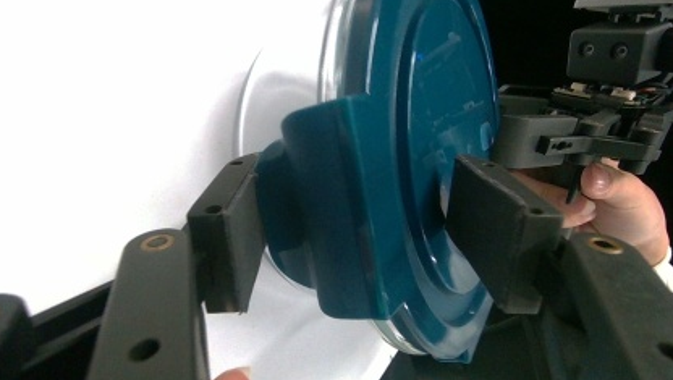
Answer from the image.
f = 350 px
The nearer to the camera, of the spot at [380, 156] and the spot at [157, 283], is the spot at [157, 283].
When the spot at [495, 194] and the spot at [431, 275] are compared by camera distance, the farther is the spot at [431, 275].
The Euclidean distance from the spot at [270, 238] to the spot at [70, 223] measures six centimetres.
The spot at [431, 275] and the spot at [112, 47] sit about thirteen centimetres from each other.
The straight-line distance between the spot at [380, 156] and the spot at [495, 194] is three centimetres.
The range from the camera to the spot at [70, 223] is ten centimetres.
